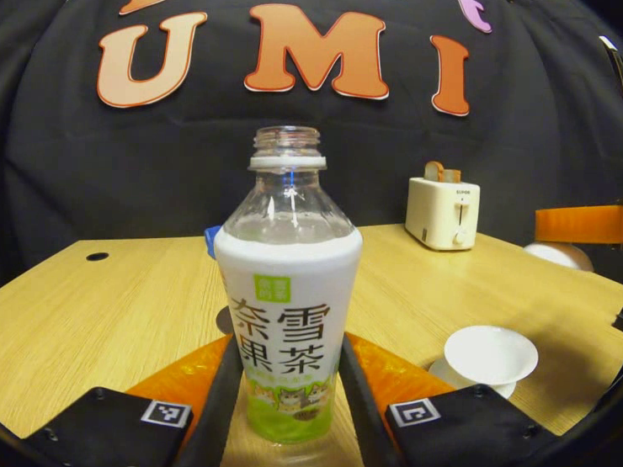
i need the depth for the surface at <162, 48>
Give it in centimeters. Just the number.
43.7
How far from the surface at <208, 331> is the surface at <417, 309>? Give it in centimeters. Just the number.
24.5
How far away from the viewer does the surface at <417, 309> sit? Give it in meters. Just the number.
0.305
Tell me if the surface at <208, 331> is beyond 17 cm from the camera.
Yes.
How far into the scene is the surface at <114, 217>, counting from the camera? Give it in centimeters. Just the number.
55.1
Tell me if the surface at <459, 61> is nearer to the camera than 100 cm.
Yes.
